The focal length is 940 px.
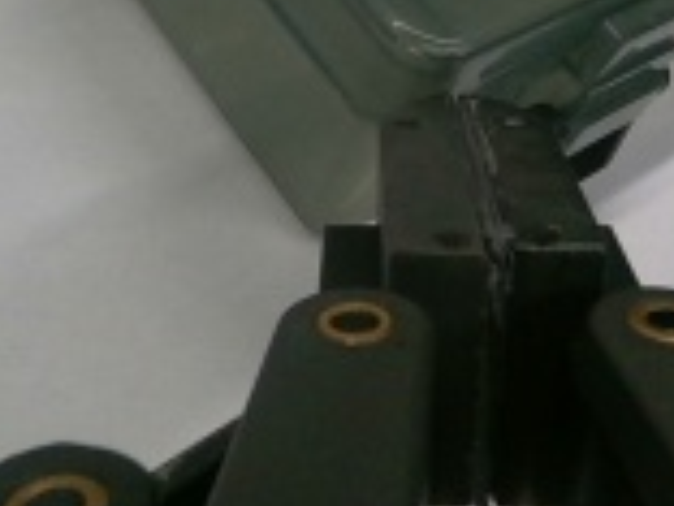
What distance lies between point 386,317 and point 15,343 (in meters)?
0.064

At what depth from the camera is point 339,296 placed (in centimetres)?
7.5

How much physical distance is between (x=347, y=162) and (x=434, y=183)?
0.95 inches

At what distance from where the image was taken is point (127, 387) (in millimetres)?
120

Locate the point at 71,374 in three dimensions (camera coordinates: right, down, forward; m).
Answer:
(-0.033, 0.015, 0.118)

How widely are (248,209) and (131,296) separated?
2.1cm

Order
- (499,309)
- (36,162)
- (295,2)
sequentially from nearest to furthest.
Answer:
(499,309), (295,2), (36,162)

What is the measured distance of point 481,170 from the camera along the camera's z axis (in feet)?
0.283

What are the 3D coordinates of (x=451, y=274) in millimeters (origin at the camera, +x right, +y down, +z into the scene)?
(9, 2, 76)

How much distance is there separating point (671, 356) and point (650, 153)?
106 mm

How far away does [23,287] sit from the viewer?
121 mm

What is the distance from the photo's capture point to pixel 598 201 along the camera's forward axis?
0.157 metres

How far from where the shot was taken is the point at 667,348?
0.069m

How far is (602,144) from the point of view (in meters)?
0.154

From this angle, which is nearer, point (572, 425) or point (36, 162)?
point (572, 425)

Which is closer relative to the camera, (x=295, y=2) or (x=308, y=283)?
(x=295, y=2)

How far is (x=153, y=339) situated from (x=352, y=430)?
6.7 cm

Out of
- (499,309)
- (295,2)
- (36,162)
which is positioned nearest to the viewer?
(499,309)

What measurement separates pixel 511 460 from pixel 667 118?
111 mm

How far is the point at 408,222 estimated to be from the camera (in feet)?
0.261

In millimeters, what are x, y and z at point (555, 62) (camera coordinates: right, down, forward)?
(26, -23, 110)

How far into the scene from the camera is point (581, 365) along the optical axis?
7.3cm
